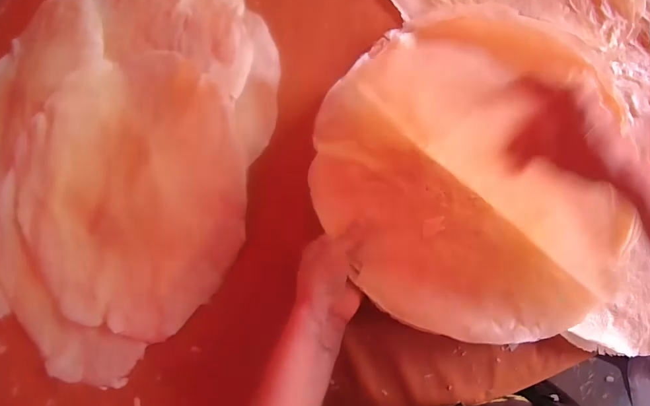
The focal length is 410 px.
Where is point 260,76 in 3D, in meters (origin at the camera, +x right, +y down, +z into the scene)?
(-0.076, -0.143, 0.443)

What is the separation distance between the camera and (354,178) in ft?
1.326

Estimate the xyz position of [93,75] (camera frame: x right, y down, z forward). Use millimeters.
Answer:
(-329, -176, 481)

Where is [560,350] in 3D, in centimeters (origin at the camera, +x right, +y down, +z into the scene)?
(25.4, 16.3, 36.9)

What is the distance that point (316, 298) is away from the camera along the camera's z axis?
0.347 m

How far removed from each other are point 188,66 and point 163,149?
0.104 metres

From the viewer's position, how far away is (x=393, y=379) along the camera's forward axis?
38.7 cm

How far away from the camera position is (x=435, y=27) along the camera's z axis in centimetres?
43.2

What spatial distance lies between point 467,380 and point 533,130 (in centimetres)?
25.9

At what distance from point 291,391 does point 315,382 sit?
0.076 ft

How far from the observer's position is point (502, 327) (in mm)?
340

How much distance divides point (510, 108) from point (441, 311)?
19.2 cm

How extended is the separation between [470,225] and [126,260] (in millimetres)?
380

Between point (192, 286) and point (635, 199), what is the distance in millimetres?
424

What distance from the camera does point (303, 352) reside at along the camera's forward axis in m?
0.330

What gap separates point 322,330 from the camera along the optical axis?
1.112ft

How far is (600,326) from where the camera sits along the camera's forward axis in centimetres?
35.2

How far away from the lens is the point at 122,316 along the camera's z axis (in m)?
0.434
